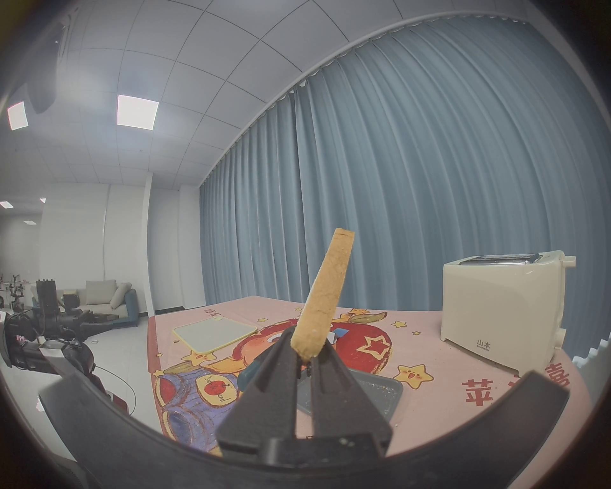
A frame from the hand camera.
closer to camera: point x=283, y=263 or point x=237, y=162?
Point x=283, y=263.
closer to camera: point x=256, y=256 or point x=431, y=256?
Point x=431, y=256.
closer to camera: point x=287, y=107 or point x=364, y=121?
Point x=364, y=121.
